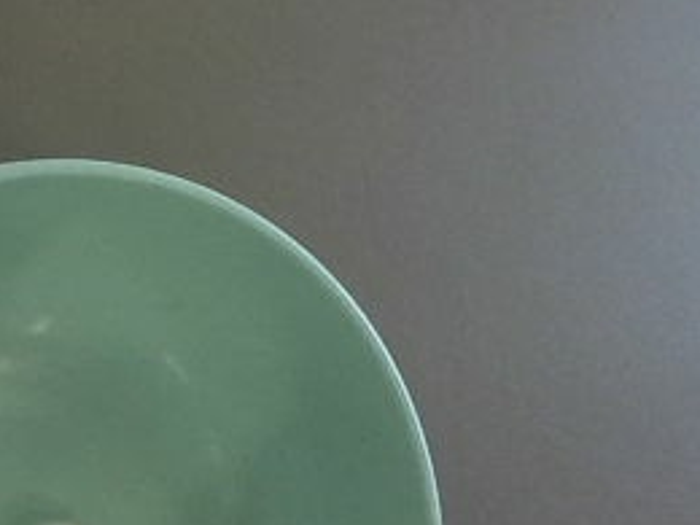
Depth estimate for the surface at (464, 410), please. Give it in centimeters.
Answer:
Maybe 31.0 cm.
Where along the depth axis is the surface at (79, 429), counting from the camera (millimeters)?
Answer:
Depth: 251 mm.
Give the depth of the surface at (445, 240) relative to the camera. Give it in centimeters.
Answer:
It's about 31.6 cm away.
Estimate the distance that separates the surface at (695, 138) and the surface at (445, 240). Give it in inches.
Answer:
Straight line: 3.9 in.
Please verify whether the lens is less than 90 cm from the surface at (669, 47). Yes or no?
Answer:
yes
